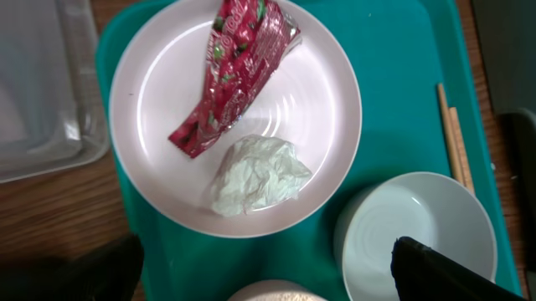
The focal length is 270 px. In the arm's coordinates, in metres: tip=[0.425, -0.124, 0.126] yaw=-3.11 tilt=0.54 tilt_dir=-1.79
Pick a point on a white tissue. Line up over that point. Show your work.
White tissue: at (255, 176)
Going straight down, the gripper lands at: (246, 206)
Gap right in the picture ≈ 0.006 m
Gap up in the picture ≈ 0.022 m
Picture right, in the arm's axes = (cos(yaw), sin(yaw)) = (cos(-3.11), sin(-3.11)) = (-1.000, -0.032)
Picture up, in the arm's axes = (-sin(yaw), cos(yaw)) = (0.032, -1.000)
Move = gap right * picture right + gap up * picture up = 0.006 * (-1.000, -0.032) + 0.022 * (0.032, -1.000) = (-0.005, -0.022) m
Goal = tip + move = (0.425, -0.124) + (-0.005, -0.022) = (0.420, -0.146) m
Length of the move = sqrt((-0.005)^2 + (-0.022)^2) = 0.023 m
Lined up already (within 0.02 m)? 0.023 >= 0.02, so no
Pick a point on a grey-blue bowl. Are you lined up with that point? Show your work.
Grey-blue bowl: at (419, 226)
Going straight down, the gripper lands at: (246, 206)
Gap right in the picture ≈ 0.152 m
Gap up in the picture ≈ -0.022 m
Picture right, in the arm's axes = (cos(yaw), sin(yaw)) = (cos(-3.11), sin(-3.11)) = (-1.000, -0.032)
Picture up, in the arm's axes = (-sin(yaw), cos(yaw)) = (0.032, -1.000)
Move = gap right * picture right + gap up * picture up = 0.152 * (-1.000, -0.032) + (-0.022) * (0.032, -1.000) = (-0.153, 0.017) m
Goal = tip + move = (0.425, -0.124) + (-0.153, 0.017) = (0.272, -0.107) m
Length of the move = sqrt((-0.153)^2 + 0.017^2) = 0.154 m
Lined up (within 0.02 m)? 0.154 >= 0.02, so no
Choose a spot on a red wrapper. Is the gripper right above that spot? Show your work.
Red wrapper: at (239, 76)
Going straight down, the gripper lands at: (246, 206)
Gap right in the picture ≈ -0.007 m
Gap up in the picture ≈ 0.095 m
Picture right, in the arm's axes = (cos(yaw), sin(yaw)) = (cos(-3.11), sin(-3.11)) = (-1.000, -0.032)
Picture up, in the arm's axes = (-sin(yaw), cos(yaw)) = (0.032, -1.000)
Move = gap right * picture right + gap up * picture up = -0.007 * (-1.000, -0.032) + 0.095 * (0.032, -1.000) = (0.010, -0.095) m
Goal = tip + move = (0.425, -0.124) + (0.010, -0.095) = (0.435, -0.219) m
Length of the move = sqrt(0.010^2 + (-0.095)^2) = 0.096 m
Lined up (within 0.02 m)? 0.096 >= 0.02, so no
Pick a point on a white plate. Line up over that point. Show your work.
White plate: at (152, 93)
Going straight down, the gripper lands at: (246, 206)
Gap right in the picture ≈ -0.072 m
Gap up in the picture ≈ 0.084 m
Picture right, in the arm's axes = (cos(yaw), sin(yaw)) = (cos(-3.11), sin(-3.11)) = (-1.000, -0.032)
Picture up, in the arm's axes = (-sin(yaw), cos(yaw)) = (0.032, -1.000)
Move = gap right * picture right + gap up * picture up = -0.072 * (-1.000, -0.032) + 0.084 * (0.032, -1.000) = (0.075, -0.082) m
Goal = tip + move = (0.425, -0.124) + (0.075, -0.082) = (0.500, -0.206) m
Length of the move = sqrt(0.075^2 + (-0.082)^2) = 0.111 m
Lined up already (within 0.02 m)? 0.111 >= 0.02, so no
